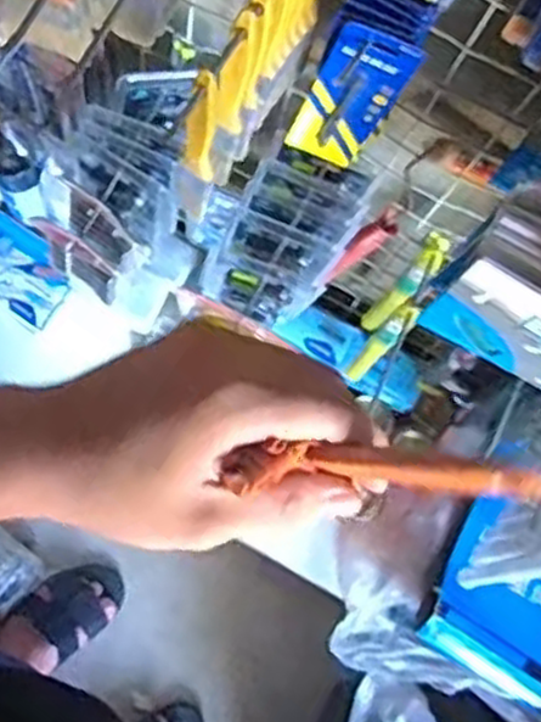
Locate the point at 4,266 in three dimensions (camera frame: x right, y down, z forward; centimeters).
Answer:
(-34.1, -12.1, 109.8)

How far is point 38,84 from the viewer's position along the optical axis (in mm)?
786

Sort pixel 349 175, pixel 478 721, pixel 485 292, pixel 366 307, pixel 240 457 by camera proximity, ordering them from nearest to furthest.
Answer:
pixel 240 457 → pixel 485 292 → pixel 349 175 → pixel 366 307 → pixel 478 721

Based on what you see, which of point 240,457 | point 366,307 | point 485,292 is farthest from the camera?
point 366,307

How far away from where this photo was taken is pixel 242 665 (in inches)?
55.96

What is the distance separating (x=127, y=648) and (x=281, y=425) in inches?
45.58

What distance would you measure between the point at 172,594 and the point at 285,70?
1.03 metres

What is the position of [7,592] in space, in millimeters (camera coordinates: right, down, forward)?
(-401, 347, 1362)

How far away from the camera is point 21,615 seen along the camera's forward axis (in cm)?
137.5

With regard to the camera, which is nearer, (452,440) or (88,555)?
(452,440)

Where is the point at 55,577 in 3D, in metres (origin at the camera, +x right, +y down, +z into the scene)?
(-0.342, 0.337, 1.419)

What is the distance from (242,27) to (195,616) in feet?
3.72

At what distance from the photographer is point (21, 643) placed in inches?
53.20

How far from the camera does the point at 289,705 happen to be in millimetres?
1410

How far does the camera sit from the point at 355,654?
1109 millimetres

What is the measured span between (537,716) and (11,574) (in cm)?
74.1

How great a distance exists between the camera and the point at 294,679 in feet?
4.65

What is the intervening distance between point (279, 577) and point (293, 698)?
0.551 feet

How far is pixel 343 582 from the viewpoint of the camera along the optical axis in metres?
1.12

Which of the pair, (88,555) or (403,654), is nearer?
(403,654)

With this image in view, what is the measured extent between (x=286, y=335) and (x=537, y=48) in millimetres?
604

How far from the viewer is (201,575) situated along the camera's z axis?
1.43 m

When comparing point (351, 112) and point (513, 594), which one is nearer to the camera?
point (351, 112)
